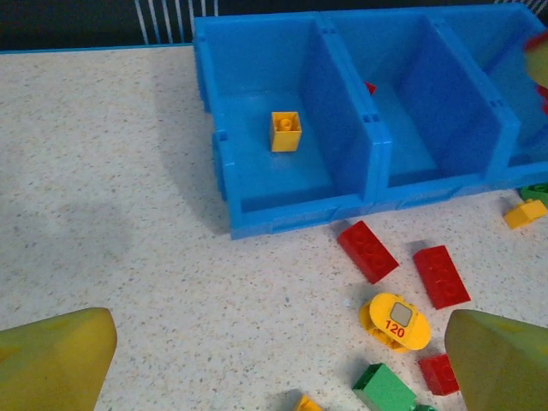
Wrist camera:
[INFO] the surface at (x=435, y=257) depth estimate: 364 millimetres
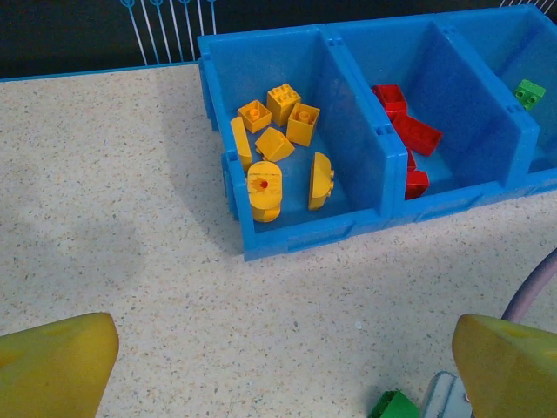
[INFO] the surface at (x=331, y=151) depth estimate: 431 millimetres
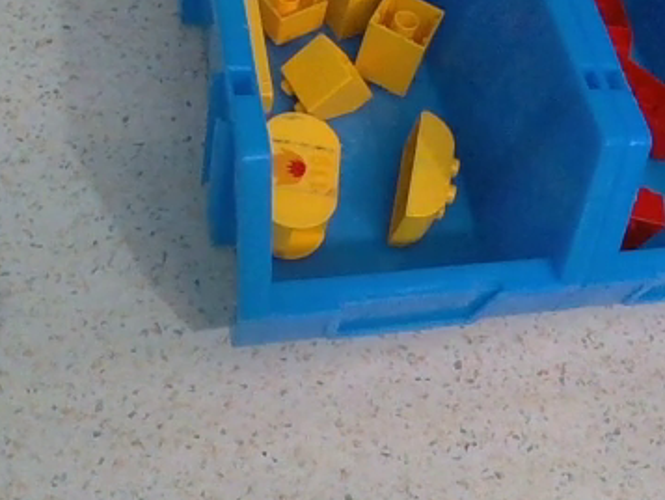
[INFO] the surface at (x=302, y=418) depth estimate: 320 millimetres
